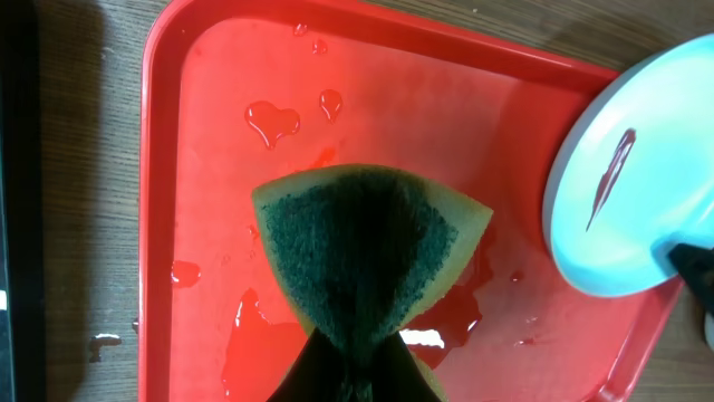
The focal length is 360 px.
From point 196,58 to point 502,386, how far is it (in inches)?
12.95

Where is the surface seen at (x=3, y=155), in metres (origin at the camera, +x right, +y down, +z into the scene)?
(-0.138, -0.018, 0.139)

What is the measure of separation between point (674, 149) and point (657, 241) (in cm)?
7.6

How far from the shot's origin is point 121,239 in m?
0.190

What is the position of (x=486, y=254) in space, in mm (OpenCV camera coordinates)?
(91, 37, 256)

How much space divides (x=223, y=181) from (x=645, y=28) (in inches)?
11.27

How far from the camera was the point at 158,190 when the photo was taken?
0.598 ft

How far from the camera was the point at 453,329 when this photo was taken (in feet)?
0.884

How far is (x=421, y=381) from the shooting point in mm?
60

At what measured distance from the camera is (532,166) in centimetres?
24.3

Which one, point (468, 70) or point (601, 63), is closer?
point (468, 70)

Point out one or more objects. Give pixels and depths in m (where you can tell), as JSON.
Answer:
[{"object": "black tray", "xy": [17, 168], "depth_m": 0.151}, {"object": "green-and-yellow sponge", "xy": [357, 246]}]

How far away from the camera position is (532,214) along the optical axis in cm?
25.6

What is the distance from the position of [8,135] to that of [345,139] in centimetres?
14.6

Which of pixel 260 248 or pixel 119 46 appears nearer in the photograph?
pixel 119 46

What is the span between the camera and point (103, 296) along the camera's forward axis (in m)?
0.196

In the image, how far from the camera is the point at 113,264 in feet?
0.632

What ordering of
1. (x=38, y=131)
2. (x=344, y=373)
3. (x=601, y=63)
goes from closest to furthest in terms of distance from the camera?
(x=344, y=373) → (x=38, y=131) → (x=601, y=63)
